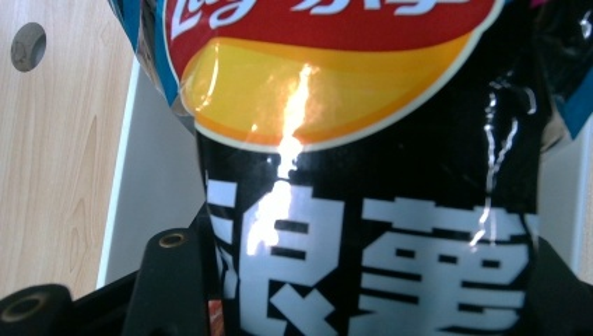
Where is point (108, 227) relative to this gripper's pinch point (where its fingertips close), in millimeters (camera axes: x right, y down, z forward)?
(-99, 22, 30)

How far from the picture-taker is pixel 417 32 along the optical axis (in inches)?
2.22

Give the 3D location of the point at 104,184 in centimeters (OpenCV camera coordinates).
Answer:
(-15.8, 1.4, 24.9)

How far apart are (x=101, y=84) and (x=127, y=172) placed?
0.160 metres

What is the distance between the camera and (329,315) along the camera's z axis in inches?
2.45

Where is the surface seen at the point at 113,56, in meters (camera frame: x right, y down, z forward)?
(-0.155, -0.095, 0.257)

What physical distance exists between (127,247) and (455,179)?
0.152 meters

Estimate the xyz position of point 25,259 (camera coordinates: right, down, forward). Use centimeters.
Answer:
(-24.0, 8.2, 26.8)

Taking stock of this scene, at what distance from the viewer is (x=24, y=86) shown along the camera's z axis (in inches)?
11.34

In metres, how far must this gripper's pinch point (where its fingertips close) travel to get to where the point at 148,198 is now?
0.100

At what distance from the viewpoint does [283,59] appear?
62mm

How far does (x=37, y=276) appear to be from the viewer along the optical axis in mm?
262

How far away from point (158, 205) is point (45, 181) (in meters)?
0.182

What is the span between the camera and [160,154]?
0.163 metres

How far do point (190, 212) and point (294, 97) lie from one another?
0.490 feet

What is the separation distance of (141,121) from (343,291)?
0.132 m

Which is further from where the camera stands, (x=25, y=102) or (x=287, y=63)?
(x=25, y=102)

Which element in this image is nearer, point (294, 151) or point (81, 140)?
point (294, 151)

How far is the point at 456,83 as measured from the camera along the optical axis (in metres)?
0.056

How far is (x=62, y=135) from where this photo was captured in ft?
0.878

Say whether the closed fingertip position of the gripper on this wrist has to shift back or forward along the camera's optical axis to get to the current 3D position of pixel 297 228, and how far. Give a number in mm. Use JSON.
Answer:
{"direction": "back", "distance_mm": 50}

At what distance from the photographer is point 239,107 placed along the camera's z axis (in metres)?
0.065

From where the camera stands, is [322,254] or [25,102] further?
[25,102]

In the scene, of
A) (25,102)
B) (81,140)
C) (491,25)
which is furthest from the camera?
(25,102)

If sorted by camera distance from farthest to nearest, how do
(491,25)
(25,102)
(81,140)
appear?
(25,102) > (81,140) > (491,25)

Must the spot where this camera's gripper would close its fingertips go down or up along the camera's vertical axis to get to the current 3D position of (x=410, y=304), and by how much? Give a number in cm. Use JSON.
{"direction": "down", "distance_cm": 2.0}

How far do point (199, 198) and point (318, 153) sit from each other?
0.152m
